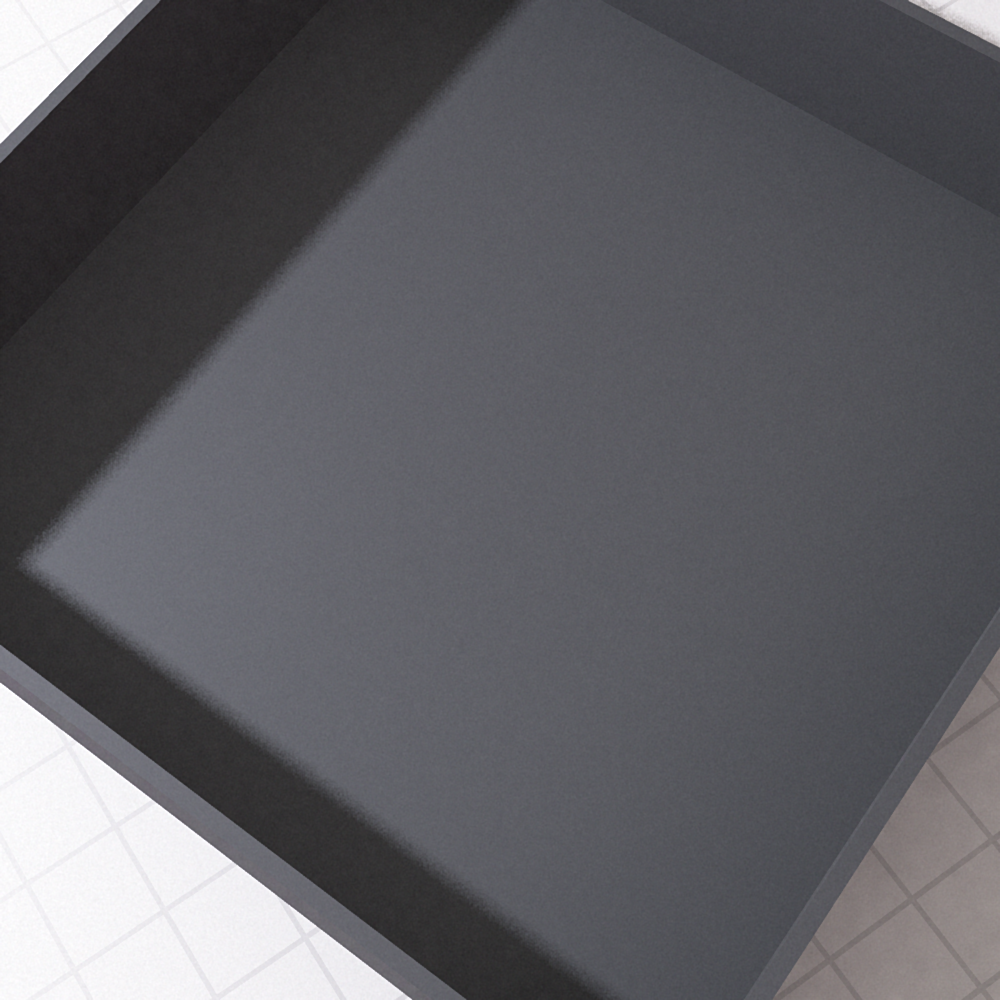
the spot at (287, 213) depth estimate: 37.7 centimeters
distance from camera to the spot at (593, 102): 38.6 centimeters
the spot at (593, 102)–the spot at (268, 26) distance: 7.7 centimeters
